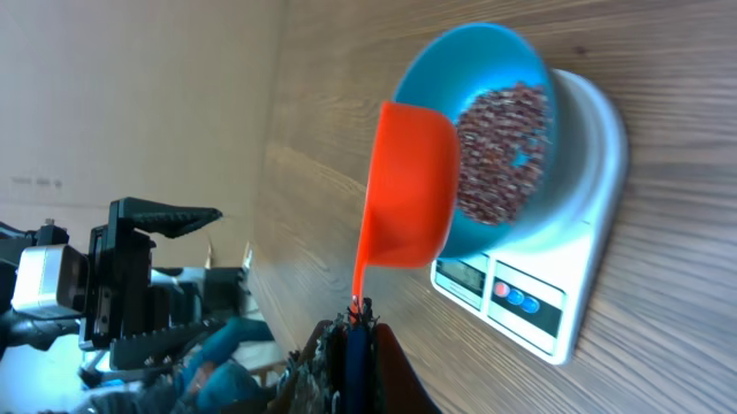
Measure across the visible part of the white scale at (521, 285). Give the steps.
Real size ~ 19.1 cm
Edges: (491, 326), (620, 121)
Apparent size = sqrt((620 - 491)**2 + (326 - 121)**2) = 242 px
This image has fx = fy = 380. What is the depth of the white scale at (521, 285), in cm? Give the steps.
Depth = focal length * real size / apparent size = 380 * 19.1 / 242 = 30.0 cm
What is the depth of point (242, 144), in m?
0.958
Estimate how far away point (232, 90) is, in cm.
89.8
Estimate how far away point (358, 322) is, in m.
0.085
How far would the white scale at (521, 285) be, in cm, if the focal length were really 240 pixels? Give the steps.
Depth = focal length * real size / apparent size = 240 * 19.1 / 242 = 18.9 cm
